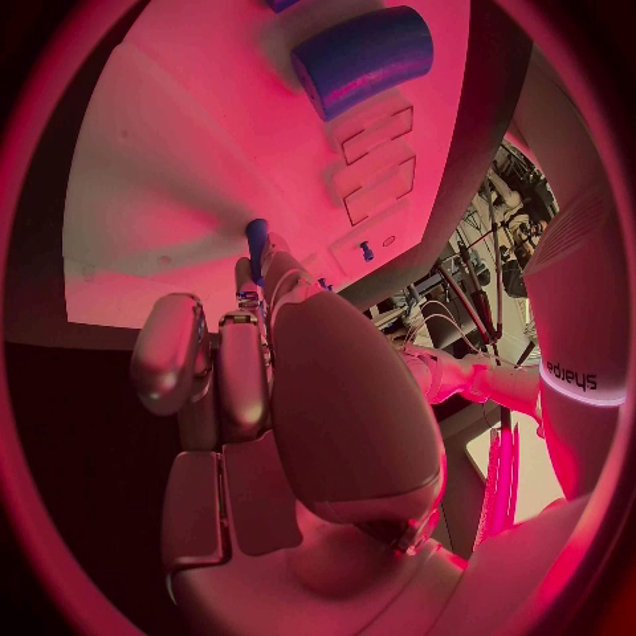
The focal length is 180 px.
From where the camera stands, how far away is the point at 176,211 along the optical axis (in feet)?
0.29

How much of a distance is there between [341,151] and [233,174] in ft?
0.23

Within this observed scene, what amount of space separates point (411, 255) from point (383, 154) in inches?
12.32

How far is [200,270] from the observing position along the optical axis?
0.14 metres

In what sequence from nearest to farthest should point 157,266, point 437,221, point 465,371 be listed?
point 157,266, point 437,221, point 465,371

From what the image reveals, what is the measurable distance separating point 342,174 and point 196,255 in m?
0.13

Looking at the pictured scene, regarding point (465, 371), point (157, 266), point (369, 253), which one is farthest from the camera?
point (465, 371)

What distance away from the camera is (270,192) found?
0.11 m

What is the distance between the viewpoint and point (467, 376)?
1.114ft

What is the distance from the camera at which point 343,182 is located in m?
0.12

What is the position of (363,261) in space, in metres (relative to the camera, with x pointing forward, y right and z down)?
(0.273, 0.081, -0.071)

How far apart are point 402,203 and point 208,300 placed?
0.24 m

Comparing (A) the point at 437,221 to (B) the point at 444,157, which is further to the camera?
(A) the point at 437,221

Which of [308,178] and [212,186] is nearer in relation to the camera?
[212,186]

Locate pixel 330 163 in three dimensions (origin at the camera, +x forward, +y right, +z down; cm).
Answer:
(10.9, 1.2, -8.8)

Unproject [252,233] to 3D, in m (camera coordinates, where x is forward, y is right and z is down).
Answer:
(0.123, -0.045, -0.050)

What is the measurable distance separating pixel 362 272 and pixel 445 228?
216 millimetres

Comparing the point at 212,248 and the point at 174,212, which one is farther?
the point at 212,248

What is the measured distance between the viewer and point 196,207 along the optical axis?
94 millimetres

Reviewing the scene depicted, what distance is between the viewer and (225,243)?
13.3 centimetres

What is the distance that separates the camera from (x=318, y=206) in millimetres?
142

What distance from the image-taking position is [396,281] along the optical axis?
0.50 meters

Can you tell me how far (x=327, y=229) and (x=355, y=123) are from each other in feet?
0.31
